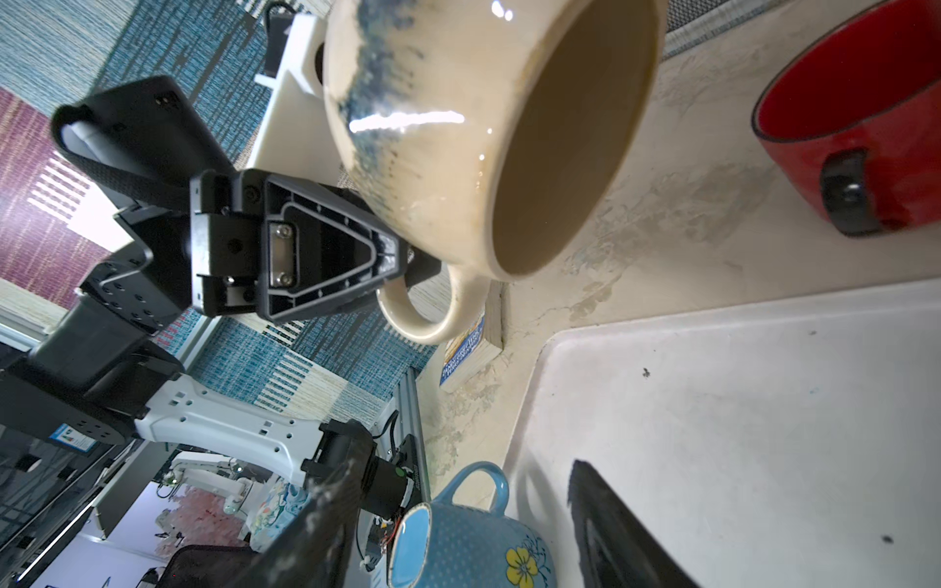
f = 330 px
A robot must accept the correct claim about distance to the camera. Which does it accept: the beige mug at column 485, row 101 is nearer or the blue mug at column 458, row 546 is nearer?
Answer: The beige mug is nearer.
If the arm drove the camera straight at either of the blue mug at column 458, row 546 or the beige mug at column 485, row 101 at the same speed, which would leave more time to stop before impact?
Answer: The blue mug.
